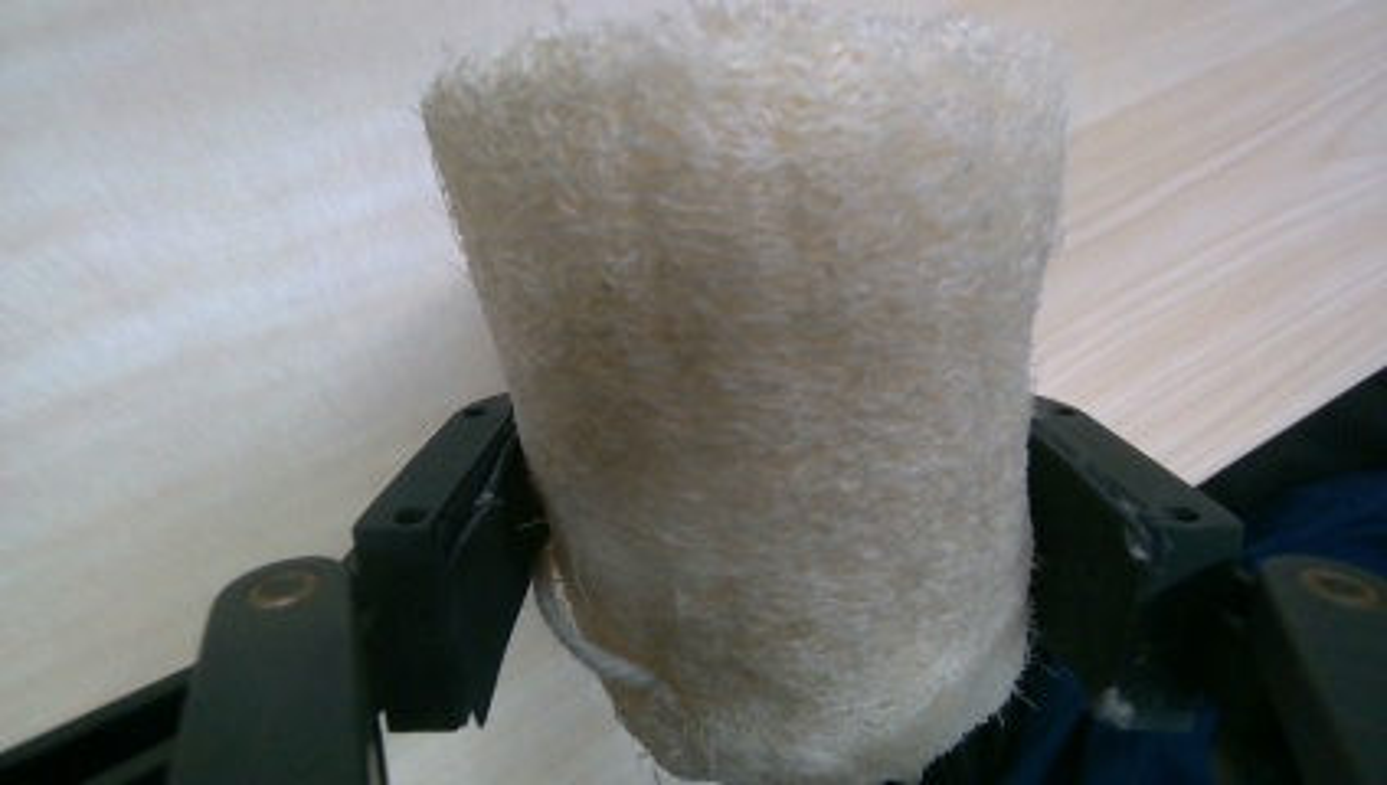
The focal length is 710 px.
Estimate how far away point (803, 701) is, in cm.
6.8
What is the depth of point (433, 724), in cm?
7.1
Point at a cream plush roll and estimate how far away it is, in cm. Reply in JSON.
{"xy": [754, 181], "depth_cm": 5.1}
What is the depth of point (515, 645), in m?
0.154
